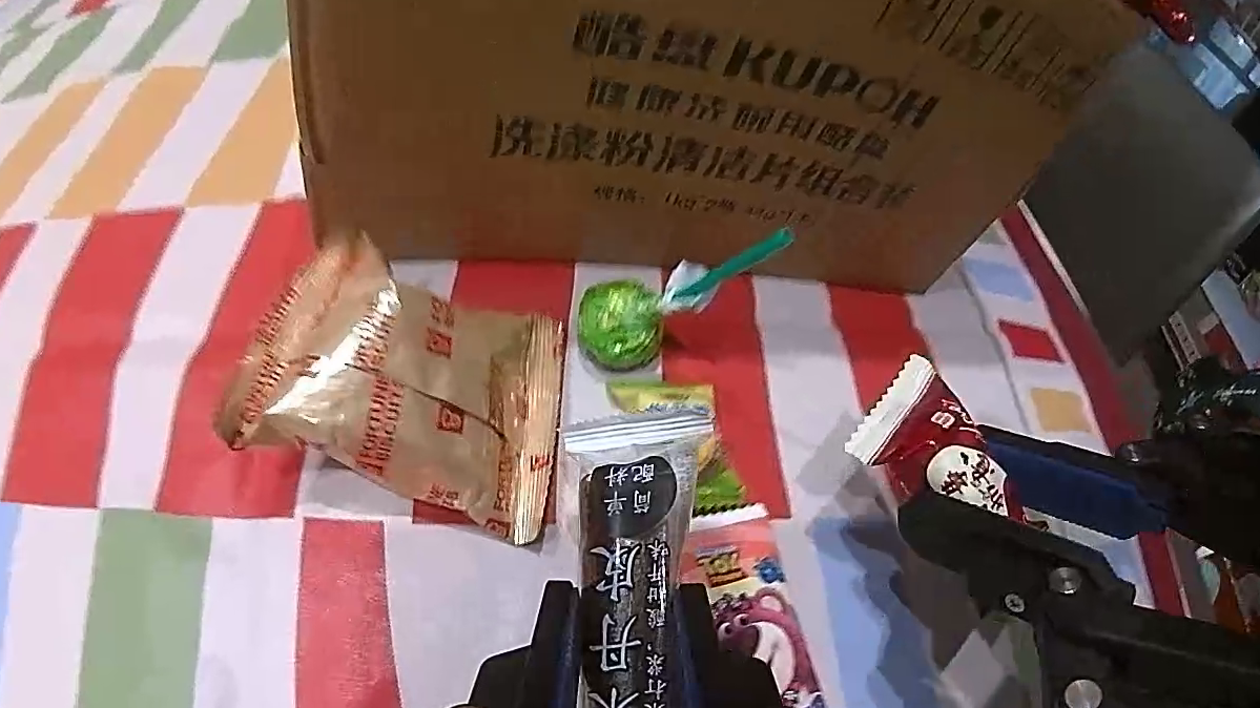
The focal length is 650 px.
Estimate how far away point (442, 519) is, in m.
0.159
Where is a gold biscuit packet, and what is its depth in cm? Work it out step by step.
Location: (412, 398)
Edge pixels: (376, 484), (441, 297)
Size in the image = √((441 - 376)² + (484 - 297)²) = 198 px
Real size ≈ 4.6 cm
Depth = focal length × real size / size in the image = 650 × 4.6 / 198 = 15.1 cm
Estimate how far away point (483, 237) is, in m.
0.188
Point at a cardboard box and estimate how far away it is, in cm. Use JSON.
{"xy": [633, 20], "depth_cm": 12.5}
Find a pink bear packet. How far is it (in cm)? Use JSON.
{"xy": [754, 619], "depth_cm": 15.4}
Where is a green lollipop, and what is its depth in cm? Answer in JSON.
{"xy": [622, 325], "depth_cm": 17.6}
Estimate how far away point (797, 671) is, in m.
0.149
